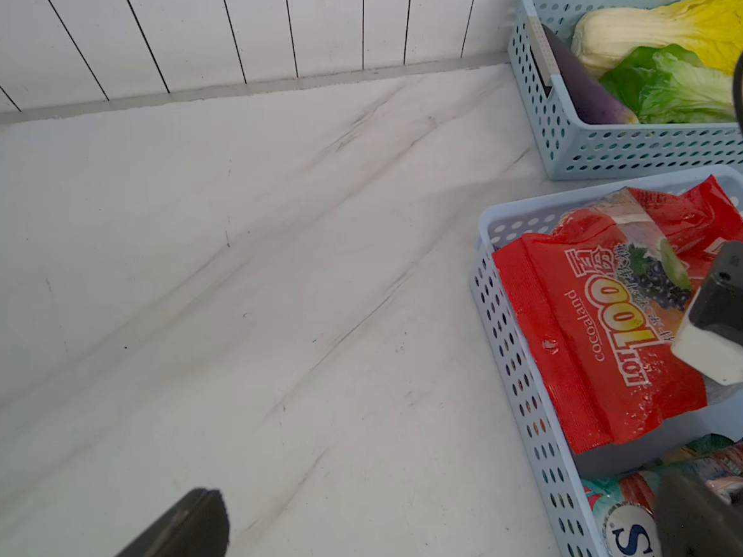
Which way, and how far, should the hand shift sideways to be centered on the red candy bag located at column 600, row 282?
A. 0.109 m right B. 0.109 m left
A.
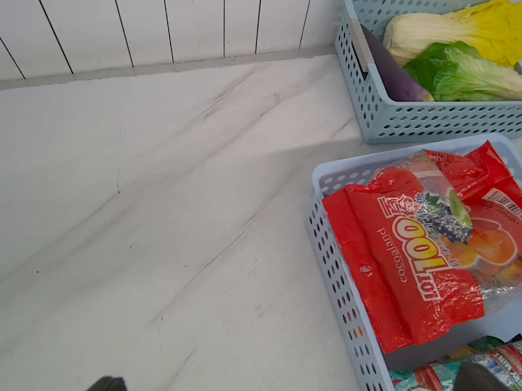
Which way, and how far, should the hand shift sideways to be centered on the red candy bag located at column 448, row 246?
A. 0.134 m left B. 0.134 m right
B.
